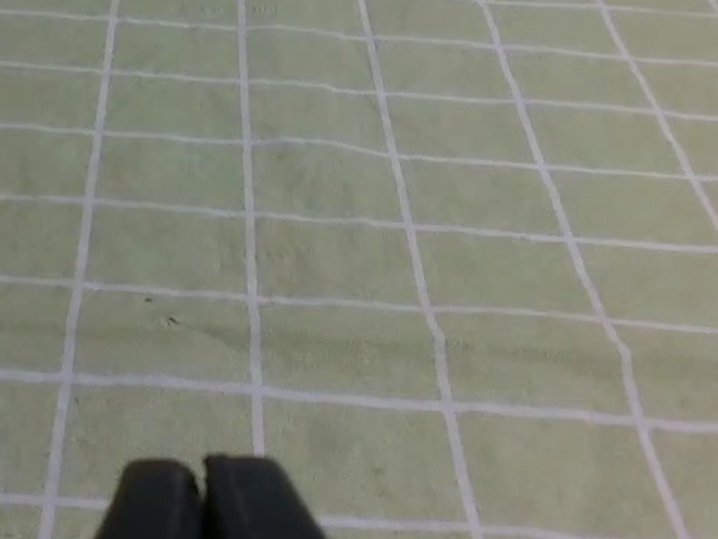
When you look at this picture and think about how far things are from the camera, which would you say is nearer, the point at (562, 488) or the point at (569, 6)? the point at (562, 488)
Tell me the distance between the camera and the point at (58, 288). 37 cm
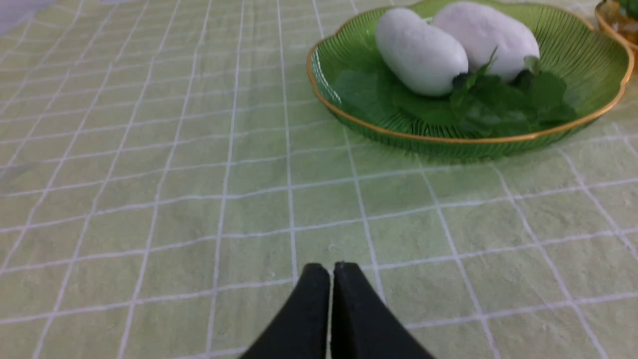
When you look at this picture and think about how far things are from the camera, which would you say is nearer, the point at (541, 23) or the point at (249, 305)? the point at (249, 305)
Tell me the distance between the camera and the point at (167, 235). 30 cm
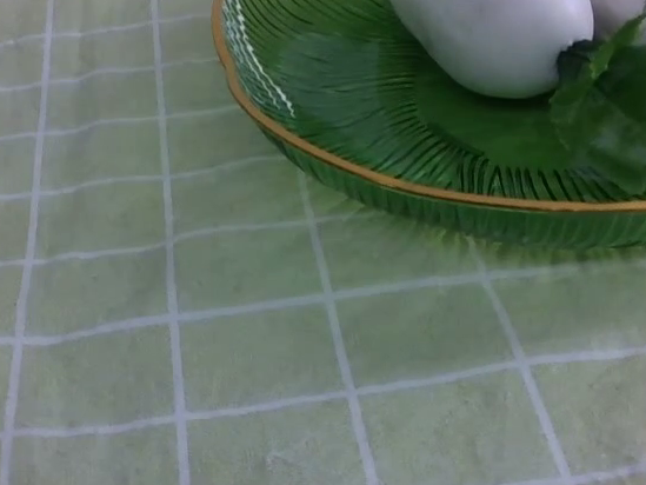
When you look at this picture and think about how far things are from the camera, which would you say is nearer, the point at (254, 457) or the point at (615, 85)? the point at (254, 457)
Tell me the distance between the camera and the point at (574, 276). 32 cm
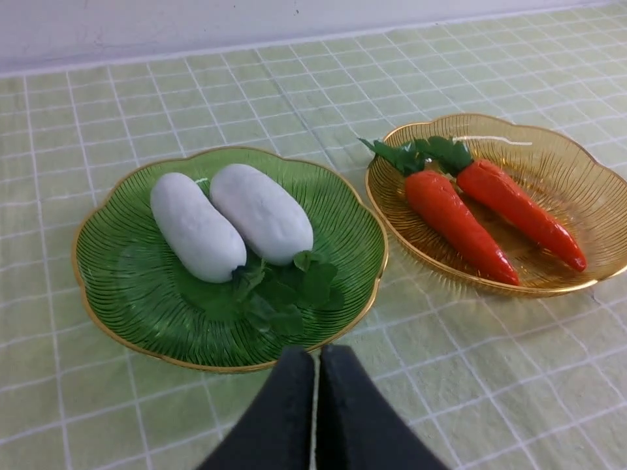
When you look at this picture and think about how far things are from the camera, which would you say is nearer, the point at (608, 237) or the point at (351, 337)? the point at (351, 337)
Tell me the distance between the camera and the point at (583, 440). 41 cm
